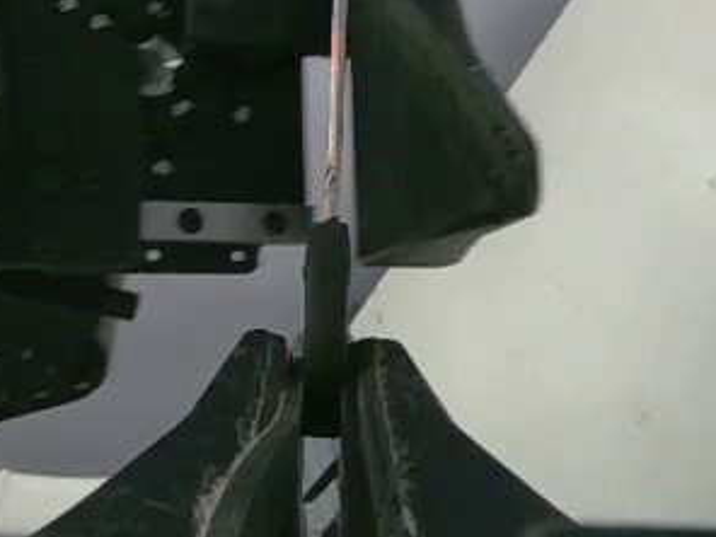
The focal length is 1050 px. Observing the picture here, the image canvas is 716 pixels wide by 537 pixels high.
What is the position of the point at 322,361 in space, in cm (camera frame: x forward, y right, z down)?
(13.3, -0.4, 1.2)

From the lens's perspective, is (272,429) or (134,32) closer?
(272,429)

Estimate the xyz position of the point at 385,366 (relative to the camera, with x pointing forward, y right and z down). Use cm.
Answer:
(12.6, 0.3, 1.2)

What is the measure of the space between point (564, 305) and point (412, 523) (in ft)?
1.67

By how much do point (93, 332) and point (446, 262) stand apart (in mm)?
160

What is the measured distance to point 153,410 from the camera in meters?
0.84

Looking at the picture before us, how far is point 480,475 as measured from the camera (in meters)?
0.09

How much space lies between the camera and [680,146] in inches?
21.66

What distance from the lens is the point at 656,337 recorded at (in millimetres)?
510

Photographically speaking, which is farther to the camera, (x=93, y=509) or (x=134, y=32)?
(x=134, y=32)

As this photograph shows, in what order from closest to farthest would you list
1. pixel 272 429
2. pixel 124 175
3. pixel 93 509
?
pixel 93 509, pixel 272 429, pixel 124 175

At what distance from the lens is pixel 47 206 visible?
0.22 metres

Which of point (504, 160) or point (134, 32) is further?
point (134, 32)

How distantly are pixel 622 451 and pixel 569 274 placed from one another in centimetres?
11.9

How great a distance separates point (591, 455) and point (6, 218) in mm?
368

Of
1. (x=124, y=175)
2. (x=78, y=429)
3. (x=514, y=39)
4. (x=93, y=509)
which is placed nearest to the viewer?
(x=93, y=509)

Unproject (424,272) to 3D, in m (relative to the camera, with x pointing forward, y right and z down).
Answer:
(0.724, 0.046, 0.002)

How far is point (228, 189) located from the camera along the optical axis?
0.803ft

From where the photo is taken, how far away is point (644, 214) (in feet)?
1.82

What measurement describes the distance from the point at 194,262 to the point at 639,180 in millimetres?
382

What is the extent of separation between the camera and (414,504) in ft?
0.28

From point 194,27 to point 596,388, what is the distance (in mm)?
357

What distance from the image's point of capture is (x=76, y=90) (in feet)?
0.75
